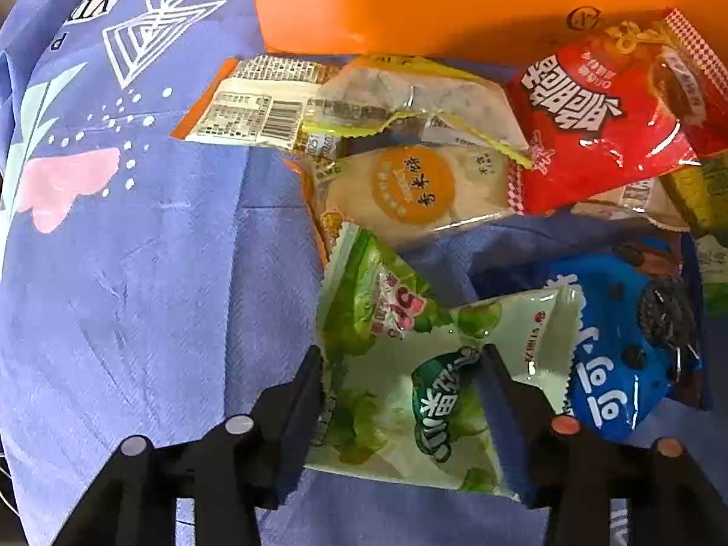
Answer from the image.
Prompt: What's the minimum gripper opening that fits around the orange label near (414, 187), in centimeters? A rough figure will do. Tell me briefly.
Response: Edge to edge, the orange label near (414, 187) spans 3 centimeters.

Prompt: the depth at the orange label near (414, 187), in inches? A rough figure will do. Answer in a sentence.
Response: The z-distance from the camera to the orange label near (414, 187) is 5 inches.

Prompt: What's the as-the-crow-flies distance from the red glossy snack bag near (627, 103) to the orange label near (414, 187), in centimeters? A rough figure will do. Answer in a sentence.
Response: Taking depth into account, the red glossy snack bag near (627, 103) and the orange label near (414, 187) are 9 centimeters apart.

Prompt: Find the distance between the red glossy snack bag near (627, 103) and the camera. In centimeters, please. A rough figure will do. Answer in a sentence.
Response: From where the picture was taken, the red glossy snack bag near (627, 103) is about 11 centimeters away.

